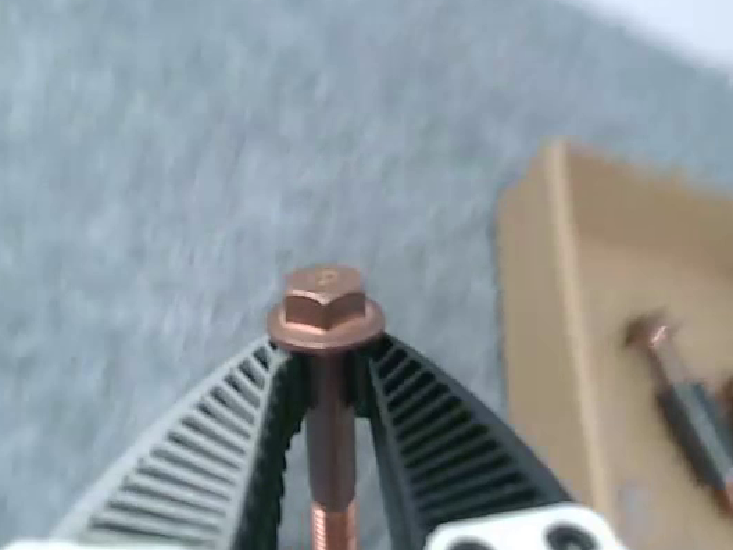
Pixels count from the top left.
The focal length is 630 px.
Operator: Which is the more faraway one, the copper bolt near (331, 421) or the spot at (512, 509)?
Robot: copper bolt near (331, 421)
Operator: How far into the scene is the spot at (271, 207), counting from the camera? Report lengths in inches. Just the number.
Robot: 7.8
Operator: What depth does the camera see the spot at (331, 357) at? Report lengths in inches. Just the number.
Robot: 4.6
